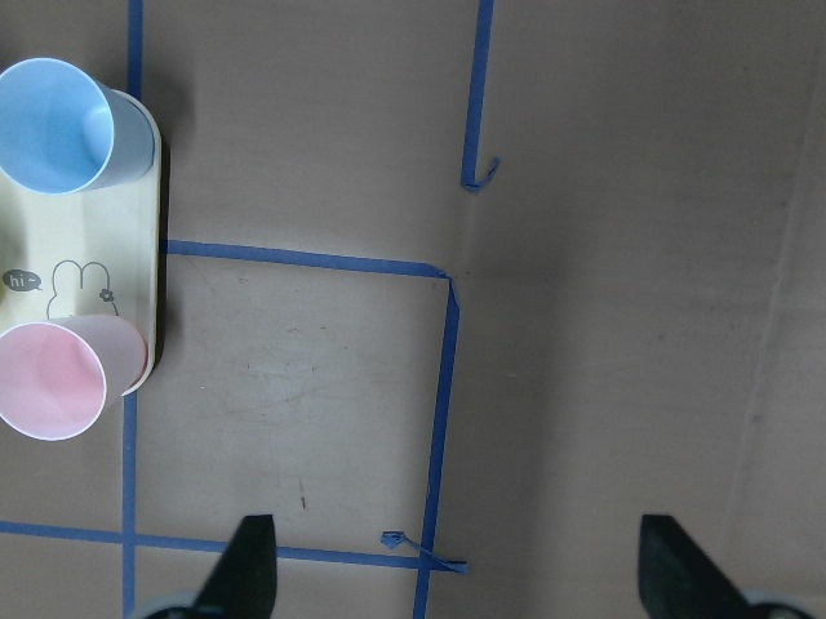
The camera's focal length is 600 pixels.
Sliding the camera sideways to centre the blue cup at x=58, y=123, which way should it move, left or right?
left
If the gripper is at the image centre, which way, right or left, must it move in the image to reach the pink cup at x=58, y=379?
left
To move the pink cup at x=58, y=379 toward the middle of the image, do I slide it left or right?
right
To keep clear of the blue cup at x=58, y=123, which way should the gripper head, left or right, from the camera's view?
right
